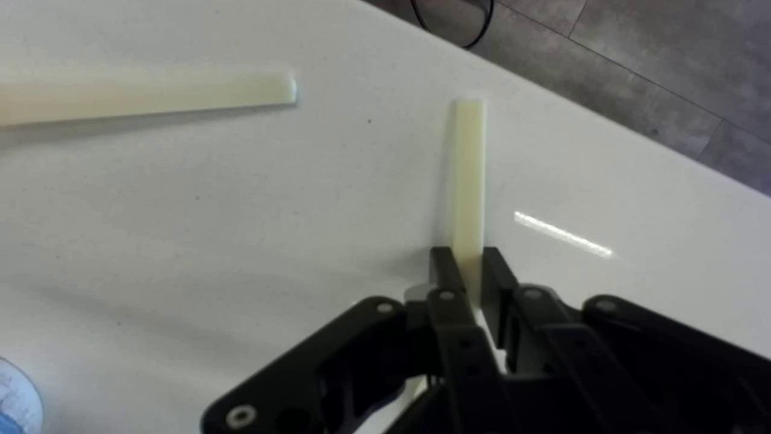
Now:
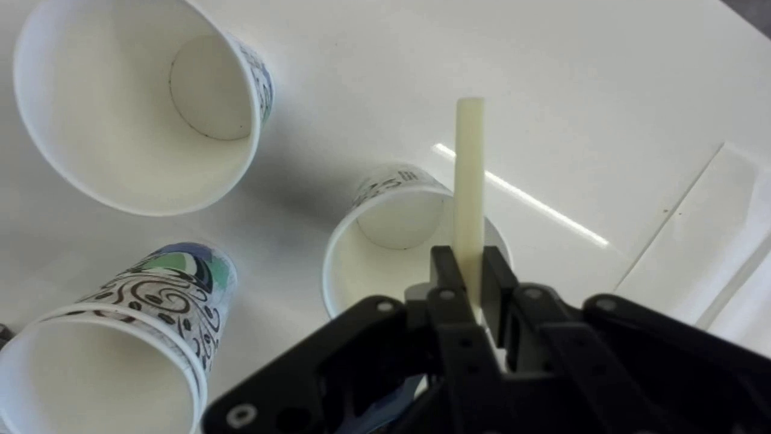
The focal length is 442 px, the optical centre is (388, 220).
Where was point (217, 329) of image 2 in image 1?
out of view
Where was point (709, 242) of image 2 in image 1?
out of view
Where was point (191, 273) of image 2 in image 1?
out of view
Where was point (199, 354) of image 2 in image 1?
out of view
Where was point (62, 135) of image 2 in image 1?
out of view
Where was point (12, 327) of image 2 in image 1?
out of view
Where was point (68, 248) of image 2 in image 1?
out of view
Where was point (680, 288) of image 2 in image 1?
out of view
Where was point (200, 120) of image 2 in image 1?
out of view
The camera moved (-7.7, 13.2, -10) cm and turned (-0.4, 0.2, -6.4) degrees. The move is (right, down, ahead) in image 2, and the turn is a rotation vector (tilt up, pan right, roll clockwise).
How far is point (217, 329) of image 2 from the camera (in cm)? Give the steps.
Match in image 1: out of view, so can't triangulate
Depth by eye ≈ 24.8 cm
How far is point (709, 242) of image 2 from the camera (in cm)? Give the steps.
Match in image 1: out of view, so can't triangulate
Depth by eye ≈ 32.7 cm
